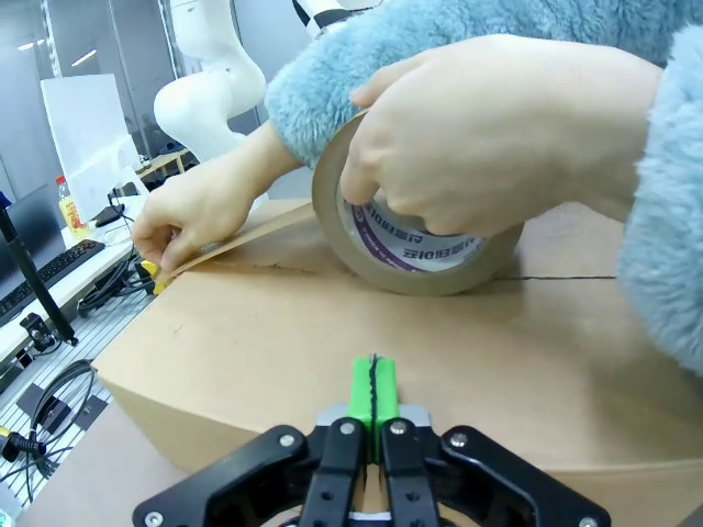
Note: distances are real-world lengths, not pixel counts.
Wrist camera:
Operator: The spot at (551, 298) to the spot at (59, 401), how far?
Robot: Approx. 0.701 m.
Operator: What's the distance to the spot at (551, 298) from the camera position?
Robot: Approx. 0.197 m.
Operator: How far does the camera sit from the spot at (588, 289)?
Robot: Approx. 0.196 m.
Operator: Which is closest to the camera between the spot at (59, 401) and the spot at (109, 382)?
Robot: The spot at (109, 382).
Operator: Guess how far the spot at (414, 356) is from the lens.
Robot: Approx. 0.183 m.
Operator: For this image, is the spot at (395, 121) less than 0.09 m away from the camera?
Robot: Nope.
Operator: Work out how far the spot at (395, 121) is from the spot at (154, 182).
Robot: Approx. 3.055 m.
Operator: The spot at (154, 182) — depth?
Robot: Approx. 2.708 m.
